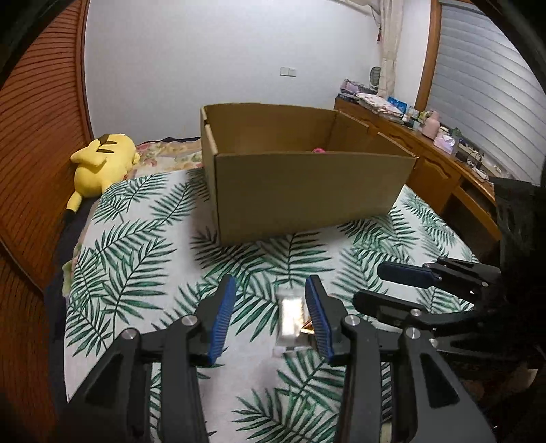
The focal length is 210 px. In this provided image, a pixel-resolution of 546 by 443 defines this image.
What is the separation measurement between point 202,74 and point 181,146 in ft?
3.036

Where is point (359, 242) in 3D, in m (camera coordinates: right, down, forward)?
(0.130, 0.024, 0.290)

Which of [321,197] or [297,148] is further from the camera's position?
[297,148]

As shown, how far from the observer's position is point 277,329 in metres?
0.189

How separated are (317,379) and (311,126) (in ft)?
1.500

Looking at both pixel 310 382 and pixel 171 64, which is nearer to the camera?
pixel 310 382

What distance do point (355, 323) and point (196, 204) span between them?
11.44 inches

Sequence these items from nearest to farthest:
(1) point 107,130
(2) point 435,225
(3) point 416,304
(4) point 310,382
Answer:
(3) point 416,304, (4) point 310,382, (2) point 435,225, (1) point 107,130

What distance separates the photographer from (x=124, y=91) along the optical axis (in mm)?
1206

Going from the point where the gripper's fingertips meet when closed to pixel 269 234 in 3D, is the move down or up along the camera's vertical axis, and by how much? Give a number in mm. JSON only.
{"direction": "up", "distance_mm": 24}

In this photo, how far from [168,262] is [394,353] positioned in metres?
0.239

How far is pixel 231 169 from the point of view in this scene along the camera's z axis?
183 mm

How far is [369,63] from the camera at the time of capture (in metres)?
1.667

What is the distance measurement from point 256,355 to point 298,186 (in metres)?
0.178

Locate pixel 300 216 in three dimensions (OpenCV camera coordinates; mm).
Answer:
(36, -12, 265)

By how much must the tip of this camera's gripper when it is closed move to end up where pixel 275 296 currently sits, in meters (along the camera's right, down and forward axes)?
(0.004, 0.040, 0.085)

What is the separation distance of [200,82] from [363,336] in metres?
2.016

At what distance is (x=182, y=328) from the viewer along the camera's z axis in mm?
71

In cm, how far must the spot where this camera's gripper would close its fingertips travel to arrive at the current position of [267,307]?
8.9

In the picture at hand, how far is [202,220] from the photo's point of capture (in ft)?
0.940

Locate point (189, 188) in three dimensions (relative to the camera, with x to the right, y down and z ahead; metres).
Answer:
(-0.143, -0.066, 0.340)

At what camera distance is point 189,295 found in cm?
20.2

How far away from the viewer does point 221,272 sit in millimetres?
228

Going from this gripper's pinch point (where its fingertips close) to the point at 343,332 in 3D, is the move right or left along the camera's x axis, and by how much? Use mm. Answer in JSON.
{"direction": "right", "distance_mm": 29}

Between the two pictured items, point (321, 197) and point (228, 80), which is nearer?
point (321, 197)

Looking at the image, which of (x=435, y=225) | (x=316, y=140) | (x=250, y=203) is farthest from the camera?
(x=316, y=140)

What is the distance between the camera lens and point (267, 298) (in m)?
0.213
